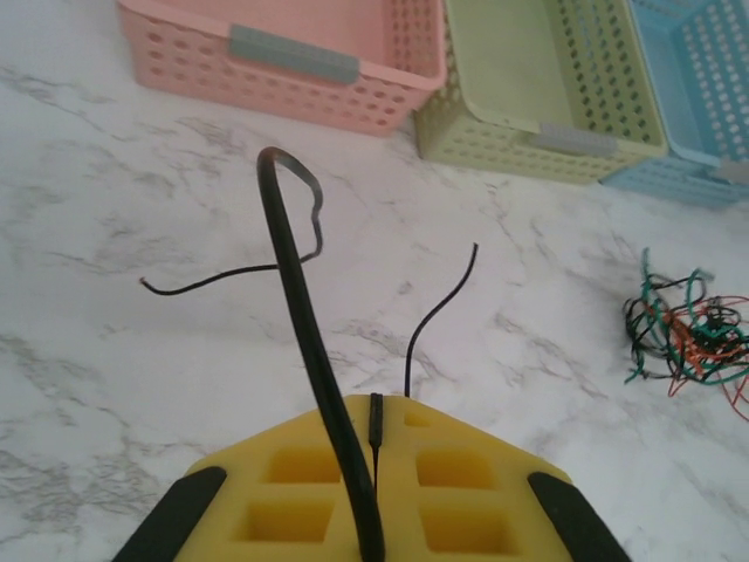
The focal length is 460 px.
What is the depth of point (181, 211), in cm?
30.3
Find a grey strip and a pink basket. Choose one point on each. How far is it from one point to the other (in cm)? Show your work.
Grey strip: at (251, 43), depth ~ 26.3 cm
Pink basket: at (349, 64), depth ~ 28.4 cm
Difference across the image ~ 5.6 cm
Depth difference = 28.4 - 26.3 = 2.1 cm
Straight-line distance = sqrt(difference across the image**2 + depth difference**2) = sqrt(5.6**2 + 2.1**2) = 6.0 cm
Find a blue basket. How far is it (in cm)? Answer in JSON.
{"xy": [695, 40], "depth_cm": 57.7}
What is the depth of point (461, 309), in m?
0.361
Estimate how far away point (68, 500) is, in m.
0.236
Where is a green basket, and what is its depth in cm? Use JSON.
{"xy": [547, 98], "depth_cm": 47.2}
